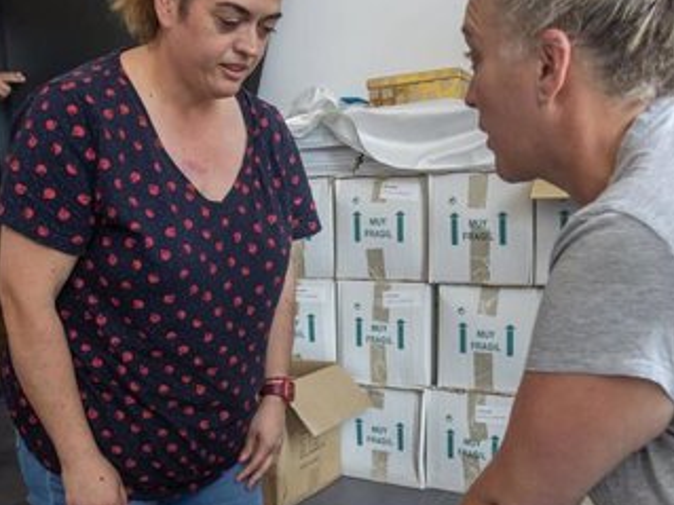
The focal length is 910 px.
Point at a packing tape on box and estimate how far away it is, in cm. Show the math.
Location: (480, 244)
Opposite edges: (478, 176), (480, 282)
Apparent size = √((480 - 478)² + (282 - 176)²) = 106 px
Real size ≈ 26.5 cm
Depth = focal length · real size / apparent size = 910 · 26.5 / 106 = 227.5 cm
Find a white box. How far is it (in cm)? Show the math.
Location: (480, 229)
Opposite edges: (451, 174), (510, 284)
Apparent size = √((510 - 451)² + (284 - 174)²) = 125 px
Real size ≈ 31.2 cm
Depth = focal length · real size / apparent size = 910 · 31.2 / 125 = 227.1 cm
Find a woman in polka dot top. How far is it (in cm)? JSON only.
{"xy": [146, 301], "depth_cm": 152.4}
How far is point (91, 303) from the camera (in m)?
1.516
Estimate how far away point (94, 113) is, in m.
1.464
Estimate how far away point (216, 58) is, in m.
1.508
